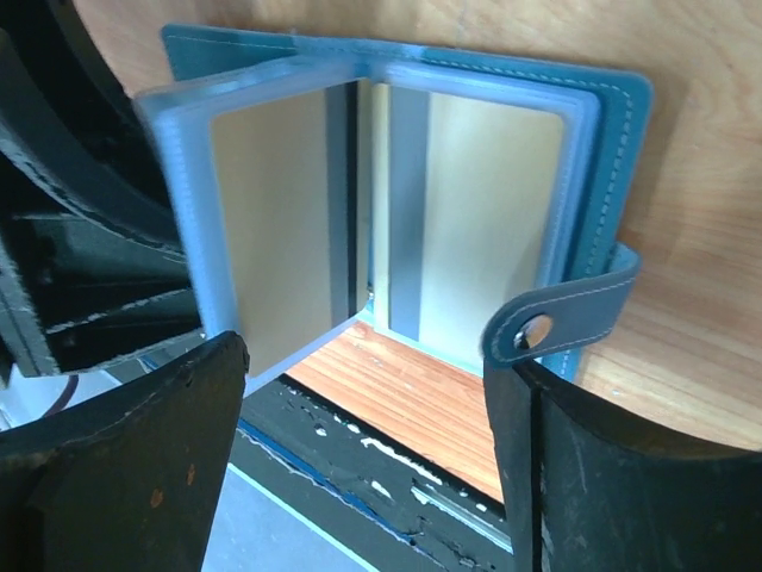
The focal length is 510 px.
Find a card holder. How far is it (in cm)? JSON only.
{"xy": [397, 175], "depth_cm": 15.4}
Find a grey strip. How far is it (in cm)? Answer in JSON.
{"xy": [411, 101], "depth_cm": 14.0}
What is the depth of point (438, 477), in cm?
23.7
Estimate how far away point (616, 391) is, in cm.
15.9
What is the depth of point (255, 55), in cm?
15.9
